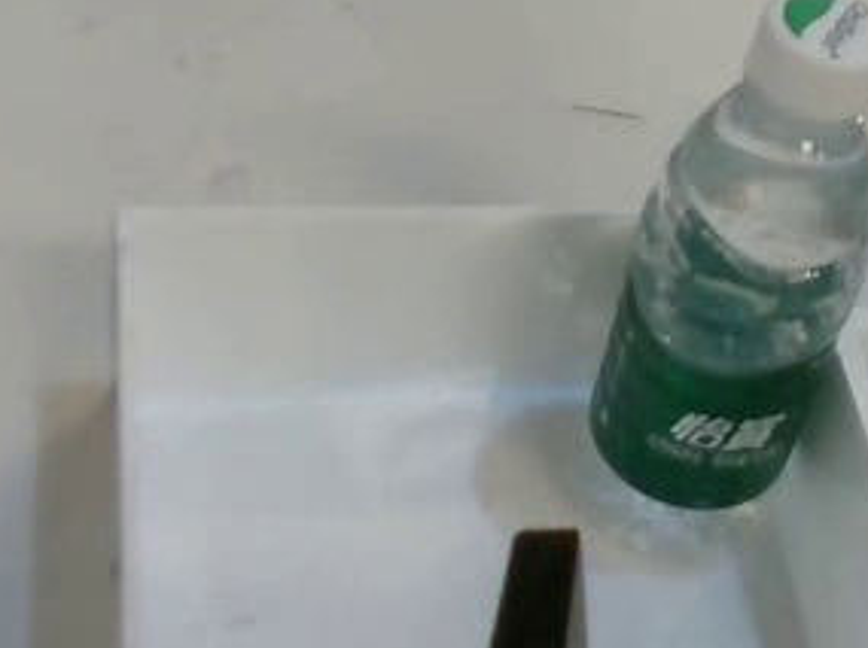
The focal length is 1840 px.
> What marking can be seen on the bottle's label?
It has white Chinese characters printed on a green background.
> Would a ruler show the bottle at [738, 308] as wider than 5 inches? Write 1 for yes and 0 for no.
0
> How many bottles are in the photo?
Just one
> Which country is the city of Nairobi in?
Kenya
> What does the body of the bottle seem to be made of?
It seems to be made of clear plastic.
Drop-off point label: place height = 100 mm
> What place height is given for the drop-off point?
100 mm
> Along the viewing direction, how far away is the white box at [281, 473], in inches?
around 21.3 inches
